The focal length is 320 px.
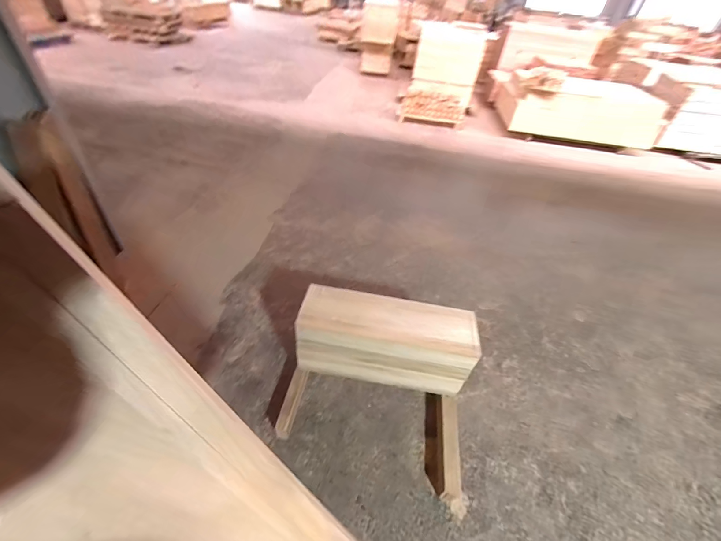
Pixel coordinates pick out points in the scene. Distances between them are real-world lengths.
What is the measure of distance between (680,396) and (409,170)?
221.7cm

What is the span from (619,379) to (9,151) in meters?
3.432

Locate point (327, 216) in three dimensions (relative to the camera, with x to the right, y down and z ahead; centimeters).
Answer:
(-27.7, -45.2, 268.1)

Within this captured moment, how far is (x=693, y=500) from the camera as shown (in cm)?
124.0

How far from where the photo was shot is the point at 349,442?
1323 mm

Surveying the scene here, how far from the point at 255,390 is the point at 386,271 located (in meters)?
1.089

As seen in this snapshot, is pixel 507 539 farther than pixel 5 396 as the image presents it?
Yes

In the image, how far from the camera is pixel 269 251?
87.89 inches

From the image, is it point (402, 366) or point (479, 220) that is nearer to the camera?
point (402, 366)

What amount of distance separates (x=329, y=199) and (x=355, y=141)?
53.9cm

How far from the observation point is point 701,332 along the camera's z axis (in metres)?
1.984

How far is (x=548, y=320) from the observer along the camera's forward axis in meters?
1.971

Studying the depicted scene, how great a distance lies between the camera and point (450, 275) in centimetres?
222.4

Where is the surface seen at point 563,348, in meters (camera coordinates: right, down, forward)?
(1.123, 0.431, 1.762)

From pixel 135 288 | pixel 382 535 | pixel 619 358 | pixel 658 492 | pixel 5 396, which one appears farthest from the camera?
pixel 135 288

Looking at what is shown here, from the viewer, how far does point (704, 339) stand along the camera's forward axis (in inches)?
76.73

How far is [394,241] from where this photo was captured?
247.0 cm

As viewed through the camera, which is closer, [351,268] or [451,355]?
[451,355]

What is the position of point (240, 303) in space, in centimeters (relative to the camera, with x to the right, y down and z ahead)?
(-72.2, 19.8, 191.2)

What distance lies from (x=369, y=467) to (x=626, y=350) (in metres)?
1.593

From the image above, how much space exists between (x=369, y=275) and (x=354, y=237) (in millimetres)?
452

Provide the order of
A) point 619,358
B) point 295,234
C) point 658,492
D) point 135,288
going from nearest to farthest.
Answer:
point 658,492 → point 619,358 → point 135,288 → point 295,234

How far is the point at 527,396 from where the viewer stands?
153.9cm
